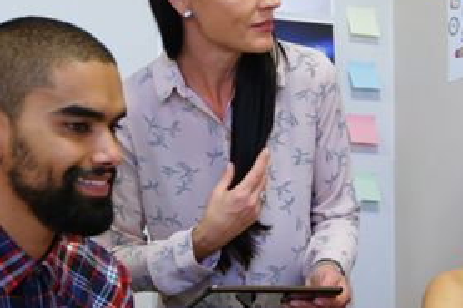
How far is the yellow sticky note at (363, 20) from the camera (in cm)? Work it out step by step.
Endpoints: (346, 22), (379, 22)
True size ≈ 8.0 cm
Size in pixels = 379 − 346 = 33 px
Focal length ≈ 1000 px
Distance from the camera = focal length × true size / size in pixels = 1000 × 8.0 / 33 = 242.4 cm
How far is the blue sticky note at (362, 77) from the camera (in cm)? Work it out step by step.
Endpoints: (348, 76), (380, 76)
True size ≈ 7.9 cm
Size in pixels = 380 − 348 = 32 px
Distance from the camera = focal length × true size / size in pixels = 1000 × 7.9 / 32 = 246.9 cm
